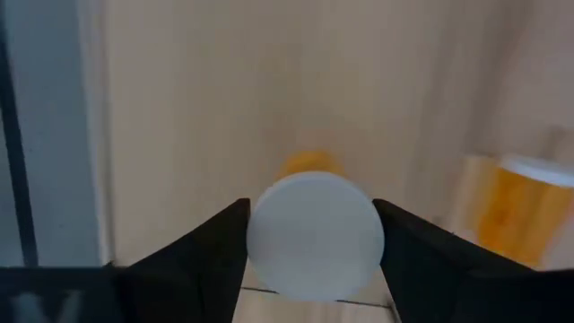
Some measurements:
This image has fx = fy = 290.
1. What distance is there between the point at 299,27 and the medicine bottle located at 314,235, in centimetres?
About 12.2 centimetres
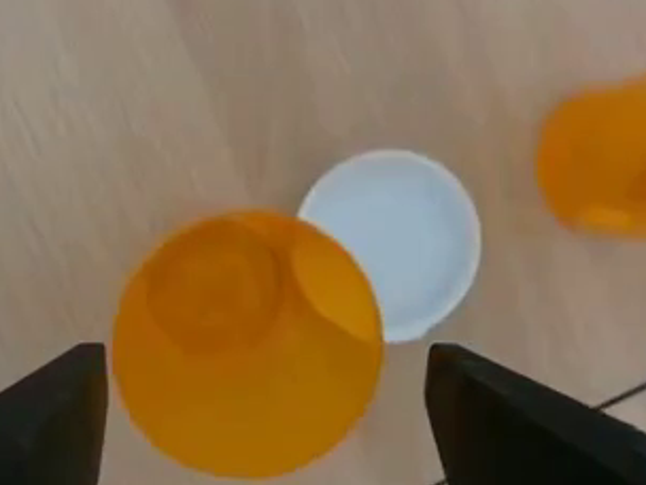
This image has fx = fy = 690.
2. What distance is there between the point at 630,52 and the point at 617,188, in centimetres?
About 5.4 centimetres
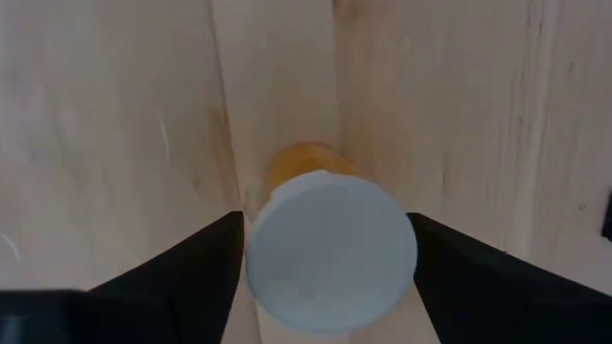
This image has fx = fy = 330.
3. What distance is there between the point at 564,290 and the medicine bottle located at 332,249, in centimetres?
About 5.0 centimetres
